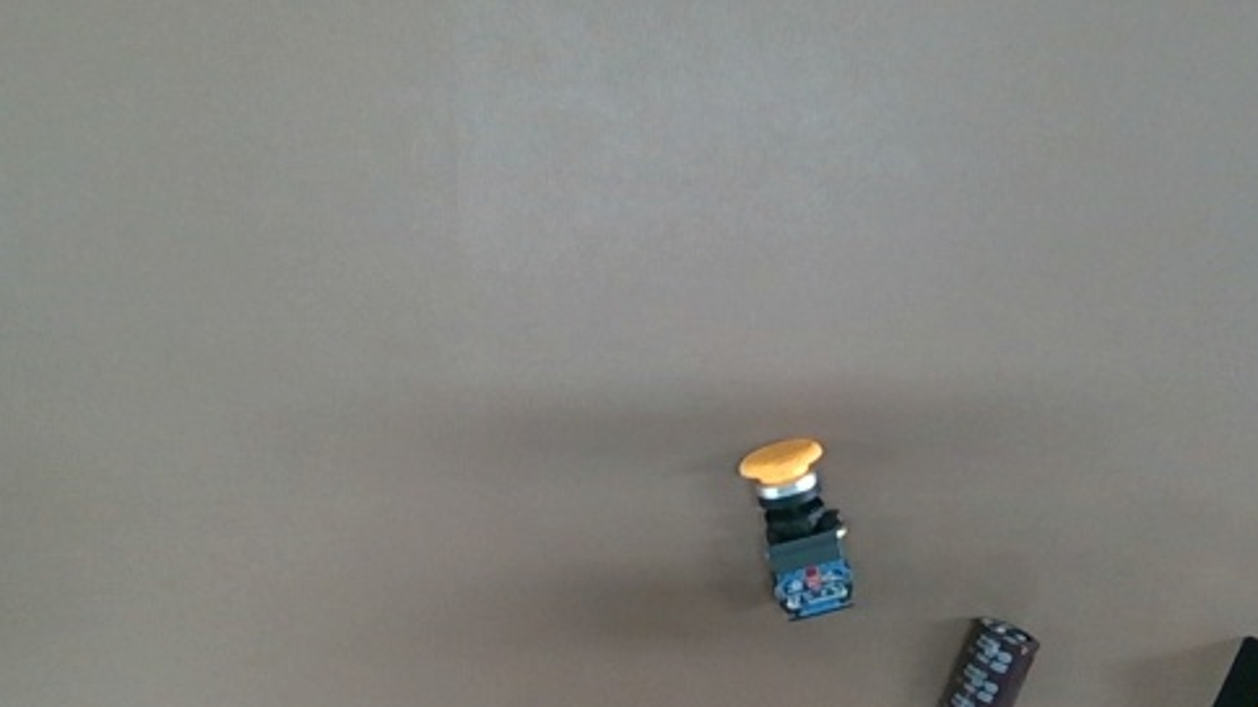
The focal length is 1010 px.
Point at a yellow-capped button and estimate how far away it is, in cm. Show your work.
Pixel: (781, 463)
Opposite edges: (742, 462), (817, 462)
Apparent size = 817 - 742 = 75 px
Physical size ~ 3.6 cm
Distance = focal length * physical size / apparent size = 1010 * 3.6 / 75 = 48.5 cm
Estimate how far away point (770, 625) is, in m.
0.507
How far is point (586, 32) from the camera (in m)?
0.444
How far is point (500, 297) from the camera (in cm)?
47.5
